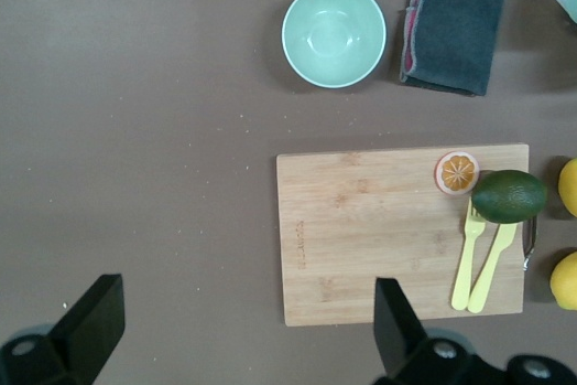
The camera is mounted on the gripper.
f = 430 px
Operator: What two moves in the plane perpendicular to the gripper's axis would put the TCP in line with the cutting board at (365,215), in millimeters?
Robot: right 124 mm and down 95 mm
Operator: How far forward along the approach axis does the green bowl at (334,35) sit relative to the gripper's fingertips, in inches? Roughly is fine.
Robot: about 15 in
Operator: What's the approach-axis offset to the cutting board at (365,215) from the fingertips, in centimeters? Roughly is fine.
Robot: about 39 cm
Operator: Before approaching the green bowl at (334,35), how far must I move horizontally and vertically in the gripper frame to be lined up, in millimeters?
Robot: right 80 mm and up 135 mm
